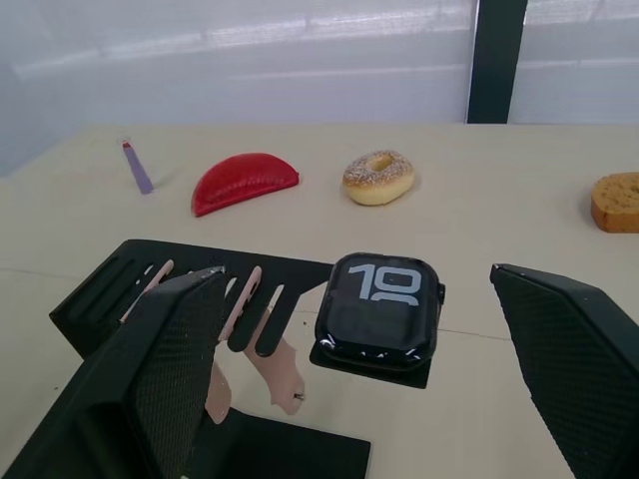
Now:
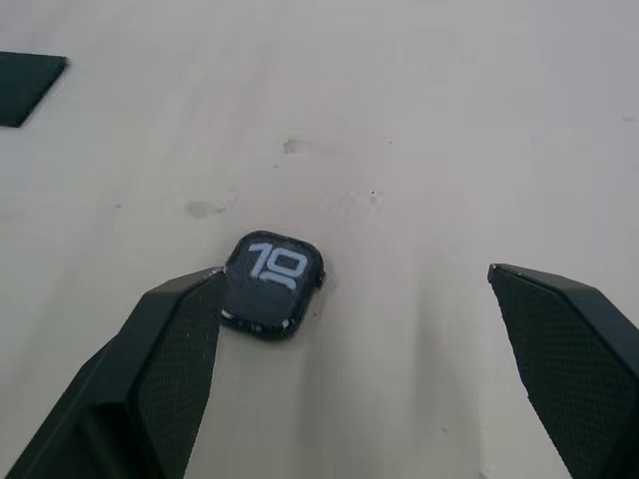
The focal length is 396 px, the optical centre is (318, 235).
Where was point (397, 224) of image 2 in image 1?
out of view
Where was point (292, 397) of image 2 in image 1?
out of view
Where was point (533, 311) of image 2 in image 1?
on the gripper
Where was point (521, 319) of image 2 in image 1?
on the gripper
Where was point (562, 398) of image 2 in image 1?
on the gripper
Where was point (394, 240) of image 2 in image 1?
out of view
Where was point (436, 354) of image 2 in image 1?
out of view
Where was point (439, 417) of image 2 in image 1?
out of view
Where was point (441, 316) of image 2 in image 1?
out of view
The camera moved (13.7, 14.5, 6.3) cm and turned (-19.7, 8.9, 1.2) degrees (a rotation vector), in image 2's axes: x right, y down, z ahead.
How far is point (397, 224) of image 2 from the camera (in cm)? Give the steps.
Match in image 1: out of view, so can't triangulate
Depth by eye ~ 15.8 cm
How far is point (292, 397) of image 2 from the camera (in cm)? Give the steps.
Match in image 1: out of view, so can't triangulate
Depth by eye ~ 12.5 cm
